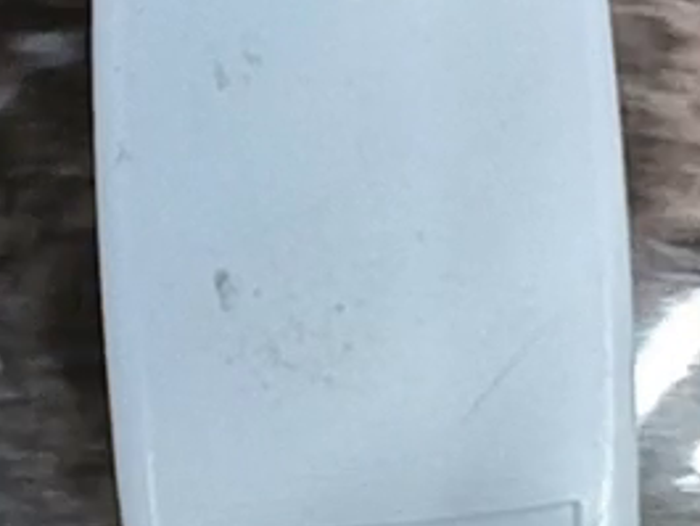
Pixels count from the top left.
Query: Give the depth of the spot at (328, 233) relative to the camera. In millimeters, please. Digits only.
Result: 86
Query: Please verify whether the lens is less than 50 millimetres from the spot at (442, 323).
Result: No
Query: Distance of the spot at (468, 91) from the lens in millimeters? Digits only.
Result: 87
